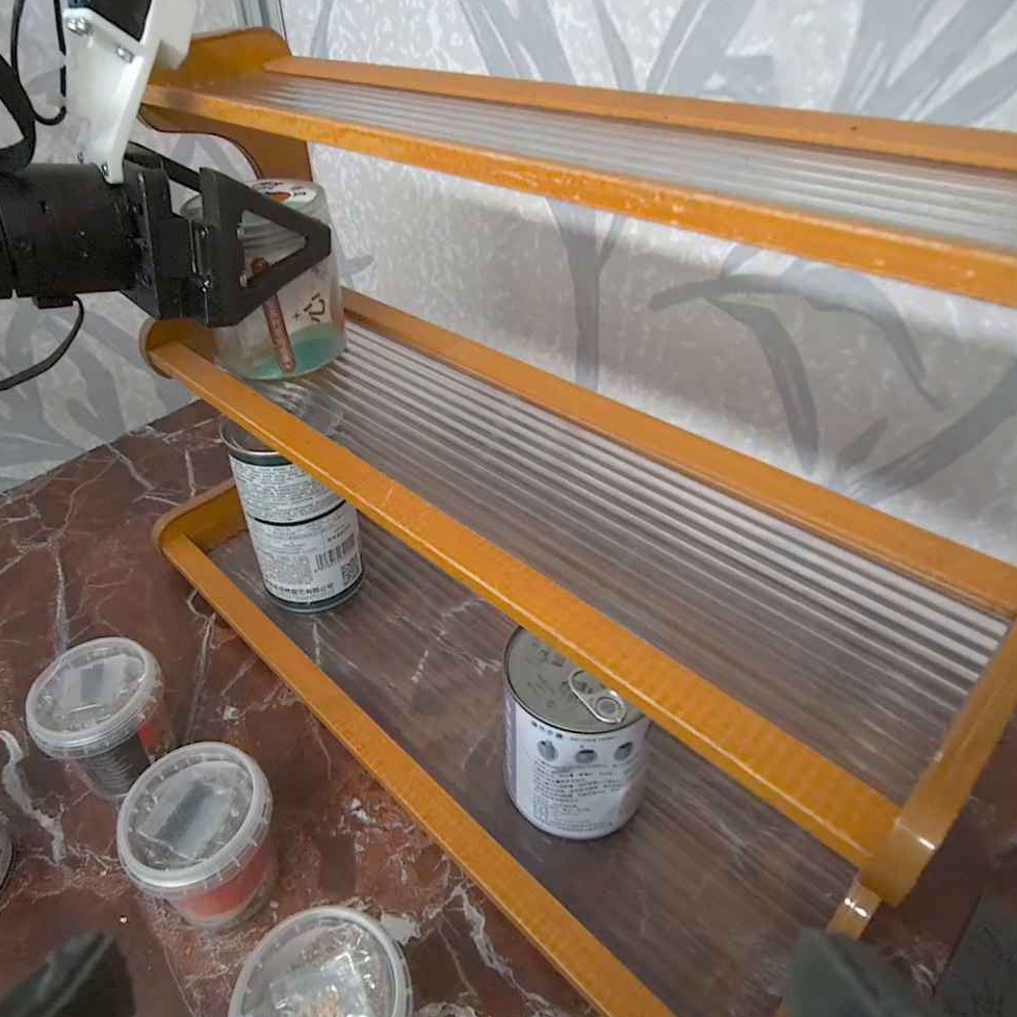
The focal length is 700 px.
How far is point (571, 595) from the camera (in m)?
0.279
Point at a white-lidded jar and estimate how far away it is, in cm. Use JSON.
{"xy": [322, 1004], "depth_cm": 27.3}
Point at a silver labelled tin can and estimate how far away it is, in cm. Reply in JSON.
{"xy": [578, 730], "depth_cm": 30.7}
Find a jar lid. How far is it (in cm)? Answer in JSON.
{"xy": [94, 696], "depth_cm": 39.2}
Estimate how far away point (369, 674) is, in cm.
46.0
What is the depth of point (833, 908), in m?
0.339
